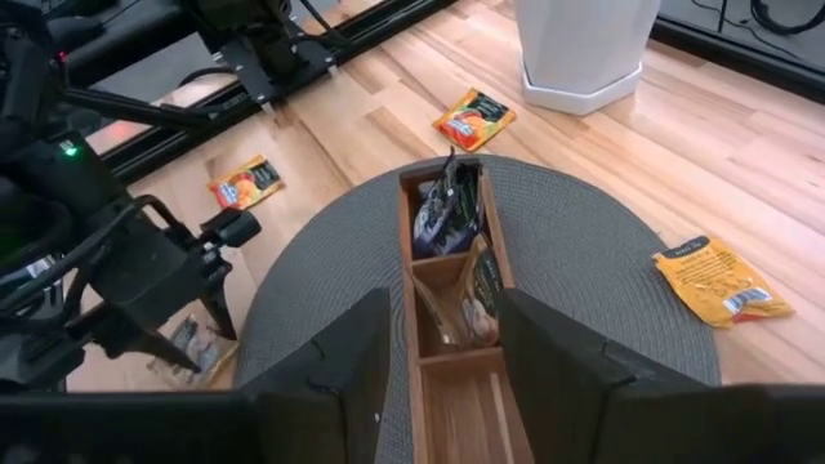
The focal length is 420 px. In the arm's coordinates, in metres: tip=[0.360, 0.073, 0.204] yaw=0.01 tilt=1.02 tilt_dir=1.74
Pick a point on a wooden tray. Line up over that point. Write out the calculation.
Wooden tray: pixel (468, 429)
Going straight down, the gripper lands at: (506, 448)
Error right in the picture ≈ -0.024 m
Error up in the picture ≈ 0.013 m
Picture right, in the arm's axes = (cos(yaw), sin(yaw)) = (cos(0.01), sin(0.01)) = (1.000, 0.010)
Picture up, in the arm's axes = (-sin(yaw), cos(yaw)) = (-0.010, 1.000)
Move = error right · picture right + error up · picture up = -0.024 · (1.000, 0.010) + 0.013 · (-0.010, 1.000) = (-0.024, 0.013) m
Goal = tip + move = (0.360, 0.073) + (-0.024, 0.013) = (0.336, 0.086) m
Length of the move = √((-0.024)² + 0.013²) = 0.027 m
Lined up to begin with (within 0.02 m)? 0.027 ≥ 0.02, so no
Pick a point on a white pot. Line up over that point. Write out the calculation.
White pot: pixel (583, 36)
Going straight down, the gripper lands at: (506, 448)
Error right in the picture ≈ 0.119 m
Error up in the picture ≈ 0.319 m
Picture right, in the arm's axes = (cos(yaw), sin(yaw)) = (cos(0.01), sin(0.01)) = (1.000, 0.010)
Picture up, in the arm's axes = (-sin(yaw), cos(yaw)) = (-0.010, 1.000)
Move = error right · picture right + error up · picture up = 0.119 · (1.000, 0.010) + 0.319 · (-0.010, 1.000) = (0.116, 0.320) m
Goal = tip + move = (0.360, 0.073) + (0.116, 0.320) = (0.476, 0.393) m
Length of the move = √(0.116² + 0.320²) = 0.340 m
Lined up to begin with (within 0.02 m)? 0.340 ≥ 0.02, so no
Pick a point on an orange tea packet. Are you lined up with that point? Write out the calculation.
Orange tea packet: pixel (723, 290)
Going straight down, the gripper lands at: (506, 448)
Error right in the picture ≈ 0.165 m
Error up in the picture ≈ 0.093 m
Picture right, in the arm's axes = (cos(yaw), sin(yaw)) = (cos(0.01), sin(0.01)) = (1.000, 0.010)
Picture up, in the arm's axes = (-sin(yaw), cos(yaw)) = (-0.010, 1.000)
Move = error right · picture right + error up · picture up = 0.165 · (1.000, 0.010) + 0.093 · (-0.010, 1.000) = (0.164, 0.095) m
Goal = tip + move = (0.360, 0.073) + (0.164, 0.095) = (0.524, 0.168) m
Length of the move = √(0.164² + 0.095²) = 0.190 m
Lined up (within 0.02 m)? 0.190 ≥ 0.02, so no
